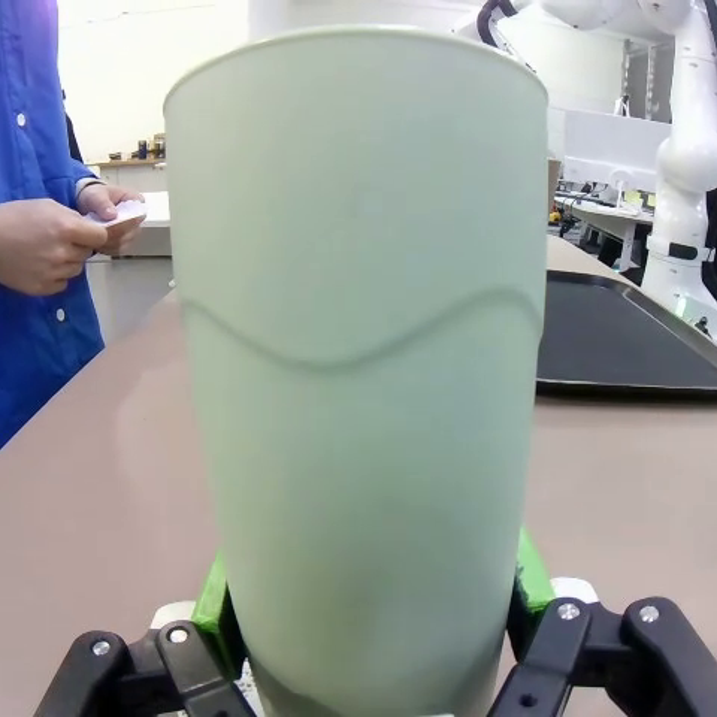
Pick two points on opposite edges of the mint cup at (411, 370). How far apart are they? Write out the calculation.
Physical span ≈ 5.4 cm
Endpoints: (192, 373), (534, 369)
Apparent span = √((534 - 192)² + (373 - 369)²) = 342 px
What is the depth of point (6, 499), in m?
0.220
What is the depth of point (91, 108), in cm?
343.8
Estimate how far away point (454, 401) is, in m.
0.073
